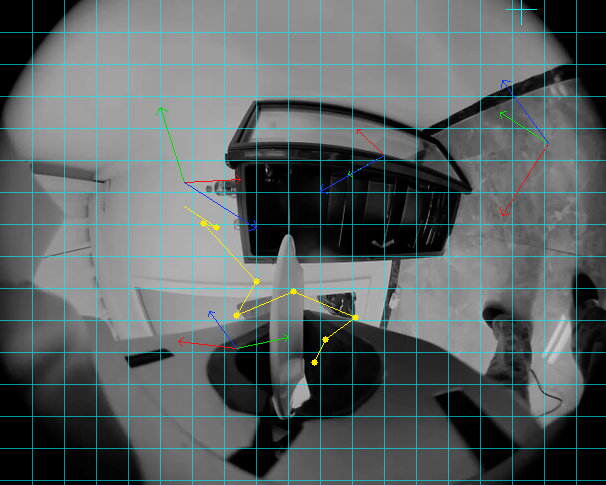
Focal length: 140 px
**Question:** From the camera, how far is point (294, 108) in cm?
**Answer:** 49.8 centimeters

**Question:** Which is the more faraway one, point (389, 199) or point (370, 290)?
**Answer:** point (370, 290)

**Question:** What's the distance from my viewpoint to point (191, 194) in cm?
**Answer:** 70.8 centimeters

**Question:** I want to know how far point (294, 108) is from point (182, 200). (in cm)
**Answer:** 81.0 centimeters

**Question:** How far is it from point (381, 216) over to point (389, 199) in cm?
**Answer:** 12.1 centimeters

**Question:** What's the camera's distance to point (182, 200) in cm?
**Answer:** 71.0 centimeters

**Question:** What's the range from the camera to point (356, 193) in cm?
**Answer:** 76.2 centimeters

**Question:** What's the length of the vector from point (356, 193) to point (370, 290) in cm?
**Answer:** 72.7 centimeters

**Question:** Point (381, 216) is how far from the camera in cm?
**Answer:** 82.7 centimeters

